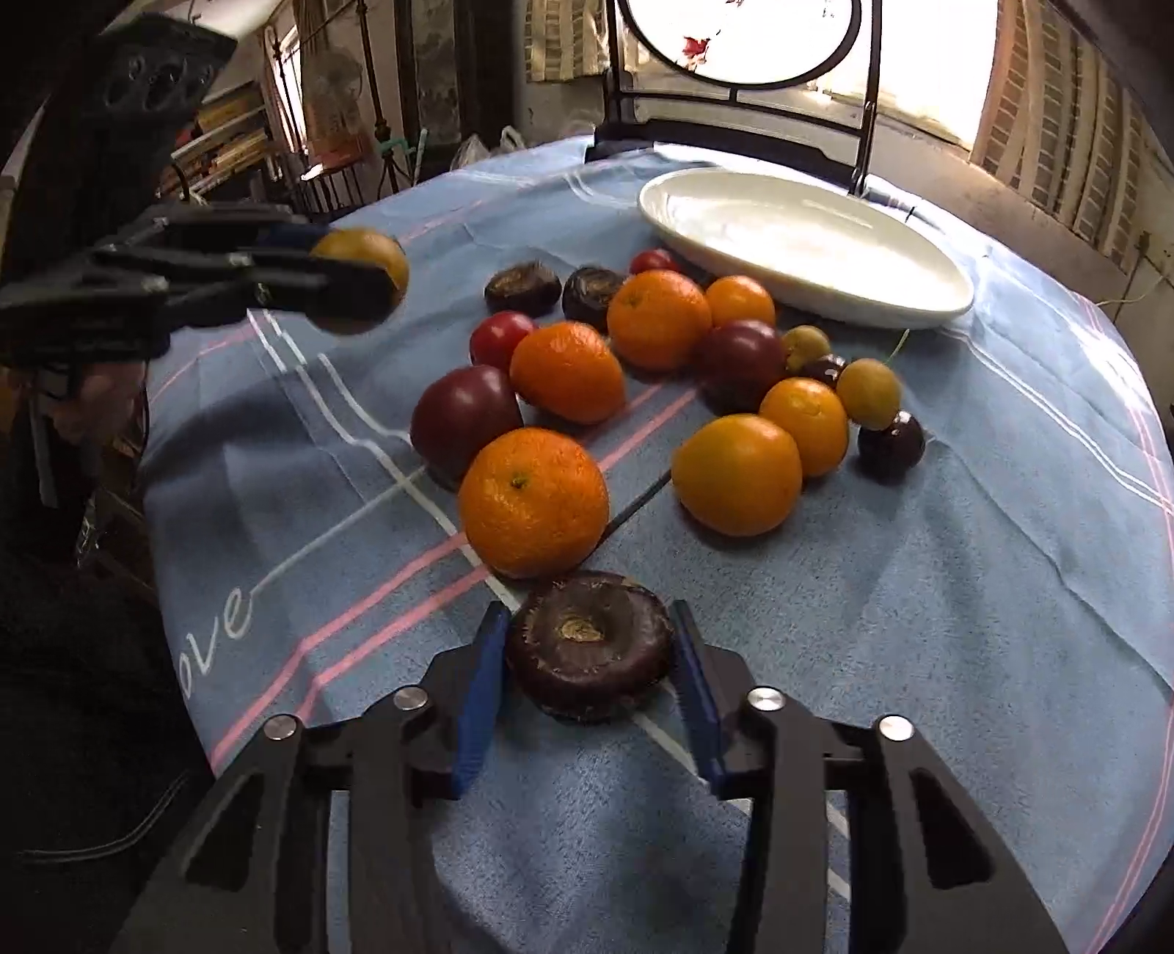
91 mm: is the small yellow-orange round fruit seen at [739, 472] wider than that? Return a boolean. False
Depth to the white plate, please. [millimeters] 277
